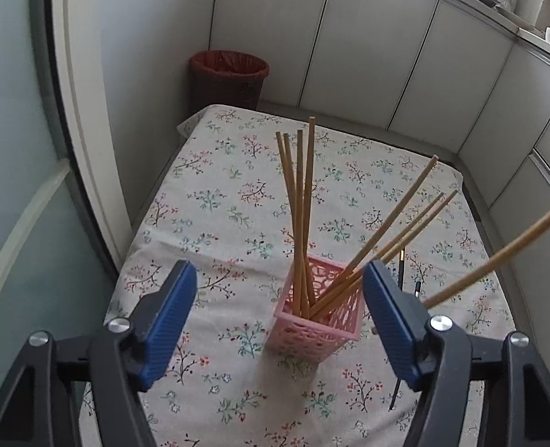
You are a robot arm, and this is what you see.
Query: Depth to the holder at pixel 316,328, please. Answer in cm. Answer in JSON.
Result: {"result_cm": 23.5}
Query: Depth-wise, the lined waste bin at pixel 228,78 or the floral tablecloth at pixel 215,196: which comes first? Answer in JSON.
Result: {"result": "floral tablecloth"}
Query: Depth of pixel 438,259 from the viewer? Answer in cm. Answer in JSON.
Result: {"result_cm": 44.0}
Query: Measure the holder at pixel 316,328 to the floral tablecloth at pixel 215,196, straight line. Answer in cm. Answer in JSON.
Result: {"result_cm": 27.1}
